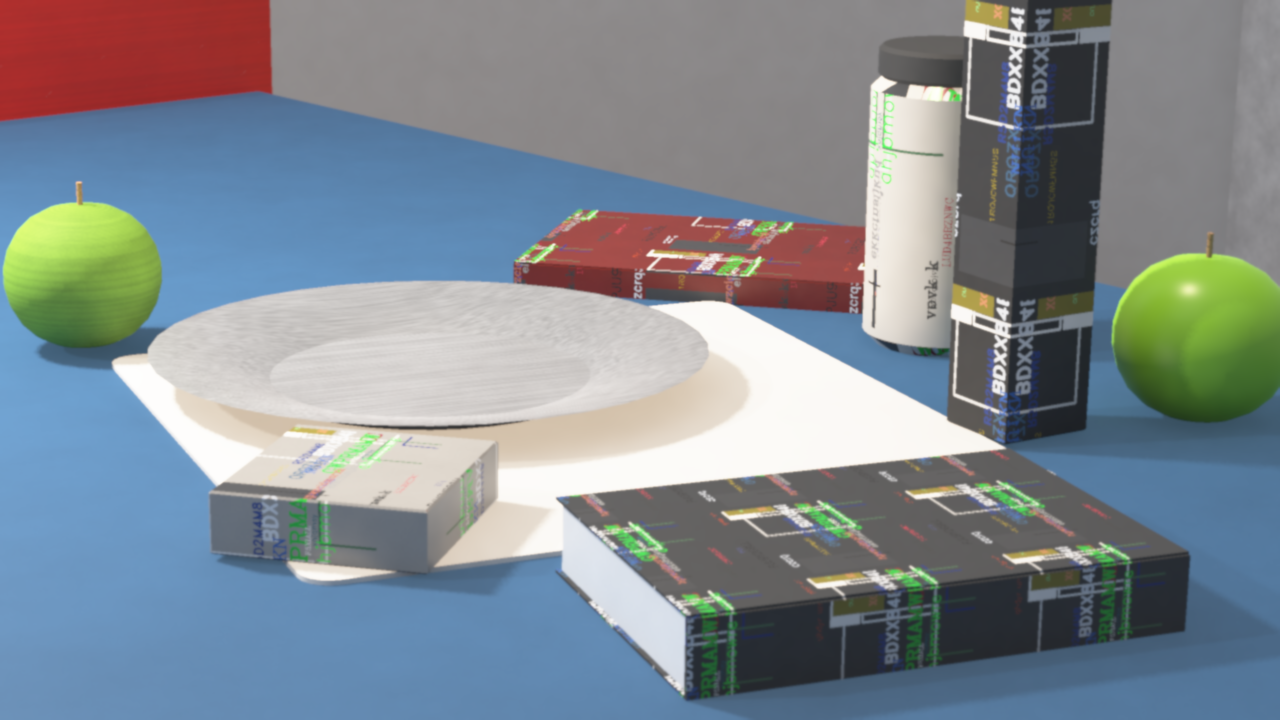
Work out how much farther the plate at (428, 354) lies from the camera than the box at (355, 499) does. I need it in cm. 26.0
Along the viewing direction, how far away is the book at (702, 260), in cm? 128.4
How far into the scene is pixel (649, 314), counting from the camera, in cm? 116.5
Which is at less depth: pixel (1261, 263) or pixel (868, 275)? pixel (868, 275)
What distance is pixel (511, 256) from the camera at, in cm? 135.4
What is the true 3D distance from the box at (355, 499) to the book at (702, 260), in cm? 43.8
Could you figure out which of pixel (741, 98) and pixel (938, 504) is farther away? pixel (741, 98)
